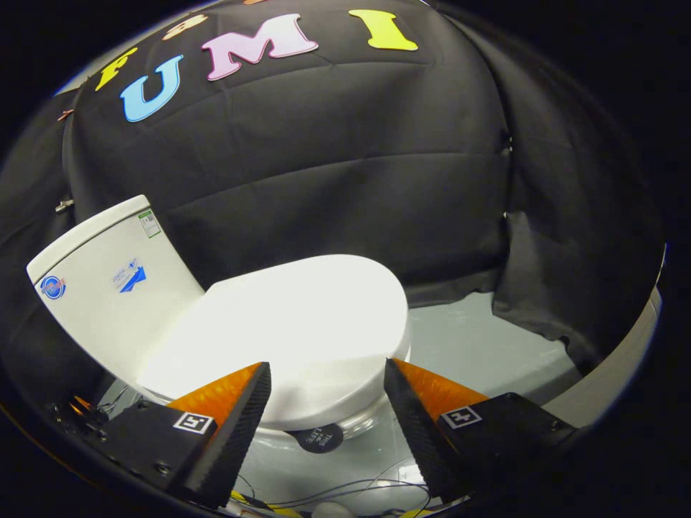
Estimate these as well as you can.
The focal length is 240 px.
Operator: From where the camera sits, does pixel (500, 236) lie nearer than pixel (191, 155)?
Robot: no
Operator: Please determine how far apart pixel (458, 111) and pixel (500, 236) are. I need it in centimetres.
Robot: 55.7
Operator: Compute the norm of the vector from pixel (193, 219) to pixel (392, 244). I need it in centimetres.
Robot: 68.9
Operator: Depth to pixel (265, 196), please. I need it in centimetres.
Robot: 66.5
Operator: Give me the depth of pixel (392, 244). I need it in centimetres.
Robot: 78.7
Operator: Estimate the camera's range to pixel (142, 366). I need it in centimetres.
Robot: 27.1
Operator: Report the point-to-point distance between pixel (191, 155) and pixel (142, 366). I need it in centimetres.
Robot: 68.8
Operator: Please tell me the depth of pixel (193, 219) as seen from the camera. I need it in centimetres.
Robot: 67.7
